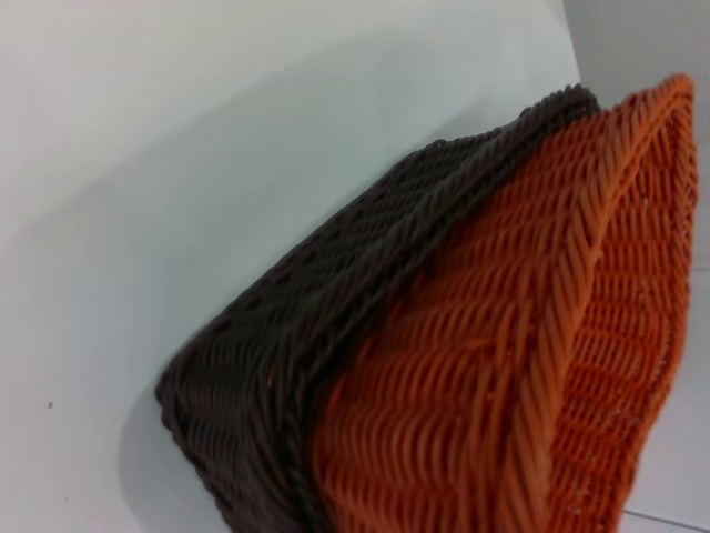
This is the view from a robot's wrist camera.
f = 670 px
The vector from the brown basket at 300,333 to point 531,41 has a length of 39.8 cm.
Out of point 3,409 and point 464,79, the one further from the camera is point 464,79.
The range from the camera to the brown basket at 300,333 is 21.6 cm.
